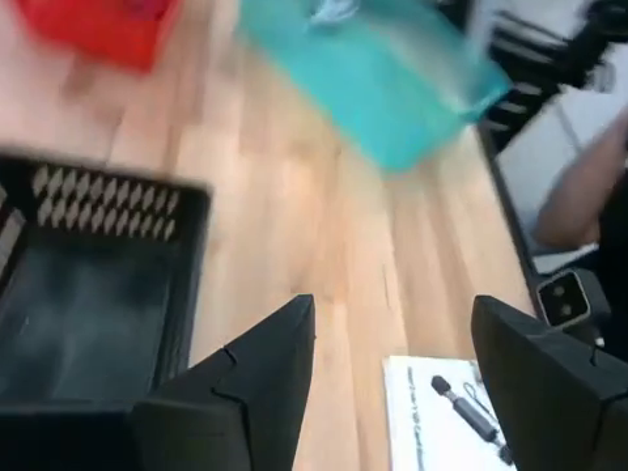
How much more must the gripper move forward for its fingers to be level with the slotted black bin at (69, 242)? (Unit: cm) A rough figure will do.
About 14 centimetres, forward only.

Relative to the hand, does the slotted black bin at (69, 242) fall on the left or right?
Left, no doubt.

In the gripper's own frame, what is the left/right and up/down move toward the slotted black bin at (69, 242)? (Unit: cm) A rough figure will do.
Move the gripper 18 centimetres left and 3 centimetres down.

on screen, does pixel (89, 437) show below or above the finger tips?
In the image, pixel (89, 437) is below the finger tips.

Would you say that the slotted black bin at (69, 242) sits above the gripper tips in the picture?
Yes.

